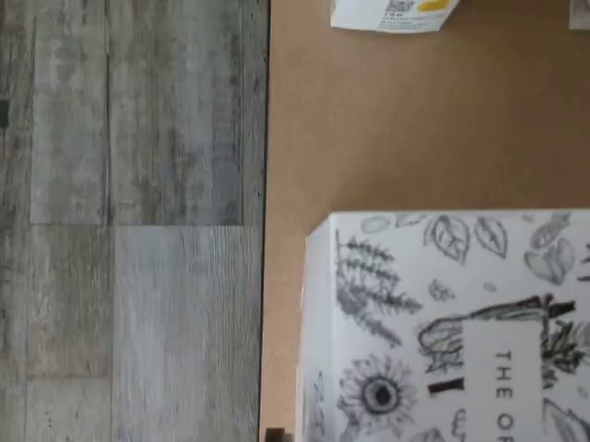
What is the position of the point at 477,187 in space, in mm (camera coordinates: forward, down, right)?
(293, -23, 92)

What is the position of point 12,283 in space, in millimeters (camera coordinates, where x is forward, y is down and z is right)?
(354, 33, -184)

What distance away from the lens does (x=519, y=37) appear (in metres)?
0.296

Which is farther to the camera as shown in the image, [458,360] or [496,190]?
[496,190]

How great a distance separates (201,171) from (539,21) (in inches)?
8.48

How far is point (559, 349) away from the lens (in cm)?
10.5

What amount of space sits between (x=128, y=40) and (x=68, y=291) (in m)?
0.167

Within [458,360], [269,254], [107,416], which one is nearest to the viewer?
[458,360]

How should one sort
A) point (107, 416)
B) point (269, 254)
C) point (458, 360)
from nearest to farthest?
point (458, 360) → point (269, 254) → point (107, 416)

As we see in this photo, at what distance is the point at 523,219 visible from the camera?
4.27 inches

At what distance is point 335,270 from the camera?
11.0cm

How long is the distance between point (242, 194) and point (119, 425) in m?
0.166

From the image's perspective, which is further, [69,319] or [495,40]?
[69,319]

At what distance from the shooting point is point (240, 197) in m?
0.363

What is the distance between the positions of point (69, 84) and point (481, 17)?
0.254 metres

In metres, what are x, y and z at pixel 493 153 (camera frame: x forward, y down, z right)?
(0.294, -0.041, 0.100)

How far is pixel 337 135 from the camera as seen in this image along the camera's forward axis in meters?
0.292

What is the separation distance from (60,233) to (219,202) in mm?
103

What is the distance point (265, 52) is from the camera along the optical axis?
36.7 centimetres

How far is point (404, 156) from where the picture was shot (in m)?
0.292

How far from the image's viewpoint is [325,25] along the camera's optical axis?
0.294 m
